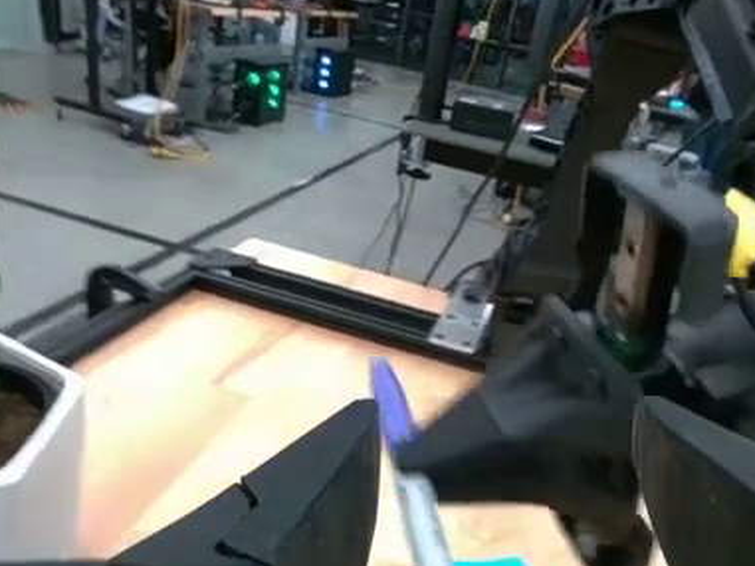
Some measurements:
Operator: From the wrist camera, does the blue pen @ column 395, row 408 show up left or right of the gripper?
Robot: left
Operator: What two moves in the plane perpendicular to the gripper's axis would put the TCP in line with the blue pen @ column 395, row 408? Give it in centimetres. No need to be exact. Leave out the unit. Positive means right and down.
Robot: (-3, 6)
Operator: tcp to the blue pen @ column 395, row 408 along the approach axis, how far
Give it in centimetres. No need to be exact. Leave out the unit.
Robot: 11
